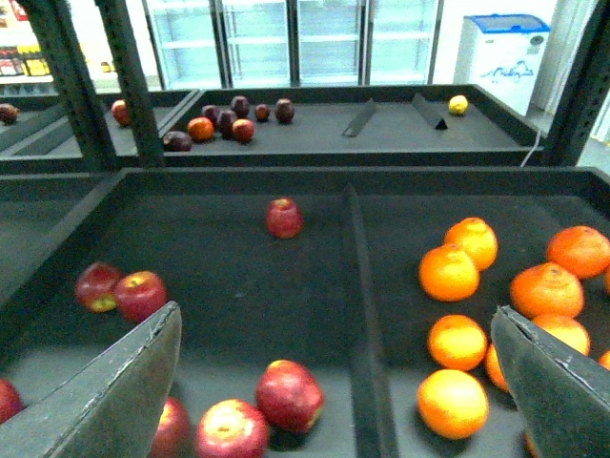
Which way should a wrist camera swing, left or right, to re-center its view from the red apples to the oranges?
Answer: right
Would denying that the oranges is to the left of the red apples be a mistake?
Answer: no
